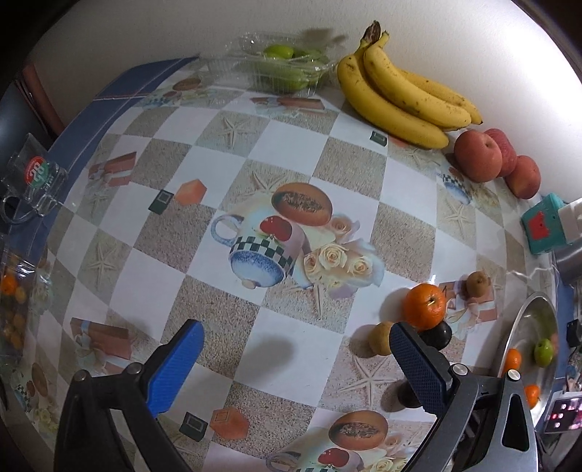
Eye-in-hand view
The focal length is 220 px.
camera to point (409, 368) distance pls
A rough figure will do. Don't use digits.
eight centimetres
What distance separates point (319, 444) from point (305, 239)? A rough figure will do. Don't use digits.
seventeen centimetres
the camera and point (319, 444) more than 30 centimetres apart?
no
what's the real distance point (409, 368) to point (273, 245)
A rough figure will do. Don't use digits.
thirteen centimetres
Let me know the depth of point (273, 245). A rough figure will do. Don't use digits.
eighteen centimetres
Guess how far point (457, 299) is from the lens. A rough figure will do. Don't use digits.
seventeen centimetres
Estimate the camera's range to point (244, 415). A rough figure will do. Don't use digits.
fourteen centimetres
